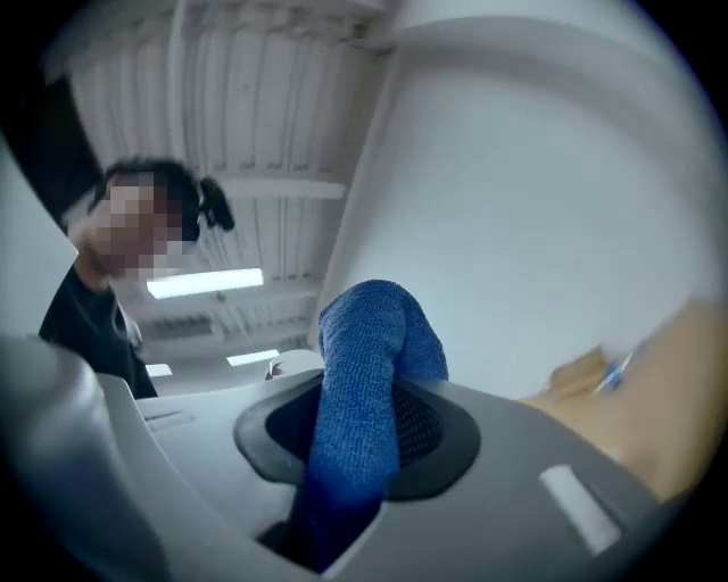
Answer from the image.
The distance from the camera to the surface at (320, 285) is 2.89 meters.
The camera is separated from the surface at (340, 218) by 1.80 meters.
The surface at (497, 257) lies at roughly 0.66 meters from the camera.
The 3D distance between the surface at (371, 171) and the surface at (340, 218) comes to 0.63 meters.
The camera depth at the surface at (458, 247) is 0.82 meters.
As far as I can tell, the surface at (371, 171) is 1.30 meters from the camera.
The surface at (245, 374) appears at a camera distance of 3.34 meters.
The surface at (490, 284) appears at a camera distance of 0.70 meters.
